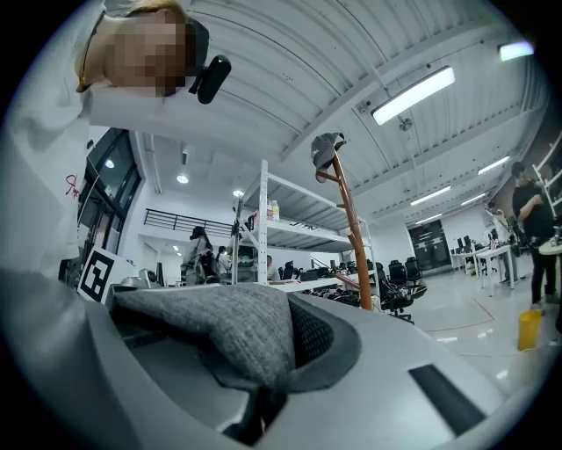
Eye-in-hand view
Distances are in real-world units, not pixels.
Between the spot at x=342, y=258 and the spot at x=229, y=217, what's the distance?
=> approximately 5.21 m
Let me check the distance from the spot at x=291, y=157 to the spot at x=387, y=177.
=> approximately 2.13 m
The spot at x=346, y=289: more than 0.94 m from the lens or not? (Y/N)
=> Y
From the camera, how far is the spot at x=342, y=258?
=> approximately 2.39 m
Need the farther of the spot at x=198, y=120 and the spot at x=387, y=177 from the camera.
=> the spot at x=387, y=177
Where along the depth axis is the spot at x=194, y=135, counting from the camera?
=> approximately 1.44 m
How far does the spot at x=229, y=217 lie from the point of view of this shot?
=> approximately 5.94 m
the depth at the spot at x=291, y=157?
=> approximately 1.86 m
